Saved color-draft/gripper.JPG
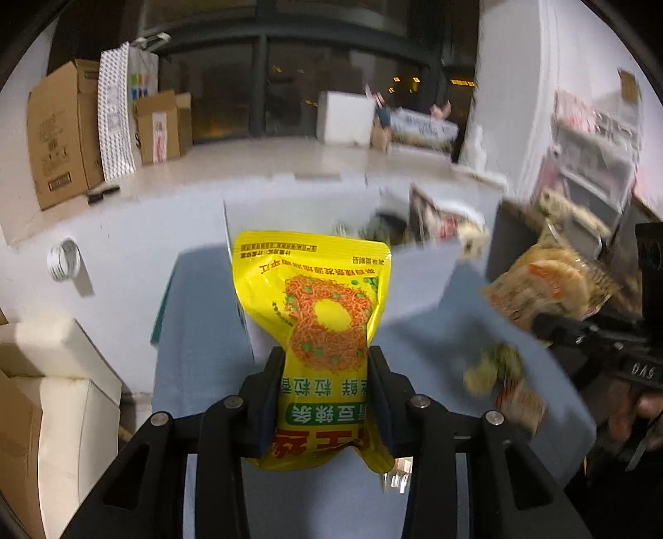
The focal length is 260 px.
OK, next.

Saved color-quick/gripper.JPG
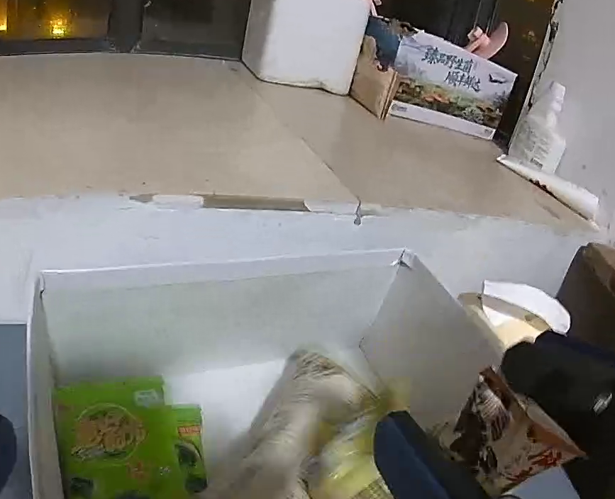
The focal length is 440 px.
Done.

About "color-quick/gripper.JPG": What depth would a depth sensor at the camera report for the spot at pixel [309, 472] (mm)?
~226 mm
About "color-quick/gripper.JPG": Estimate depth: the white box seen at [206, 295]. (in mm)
~285 mm
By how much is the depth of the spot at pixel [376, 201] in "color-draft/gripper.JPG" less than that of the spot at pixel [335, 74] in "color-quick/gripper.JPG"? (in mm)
248 mm
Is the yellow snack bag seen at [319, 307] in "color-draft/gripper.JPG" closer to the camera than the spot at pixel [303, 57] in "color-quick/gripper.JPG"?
Yes
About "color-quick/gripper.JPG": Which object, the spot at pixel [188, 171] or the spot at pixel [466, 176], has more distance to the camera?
The spot at pixel [466, 176]
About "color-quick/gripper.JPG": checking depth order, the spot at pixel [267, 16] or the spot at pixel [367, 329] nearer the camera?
The spot at pixel [367, 329]
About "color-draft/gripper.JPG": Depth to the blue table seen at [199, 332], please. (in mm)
~297 mm
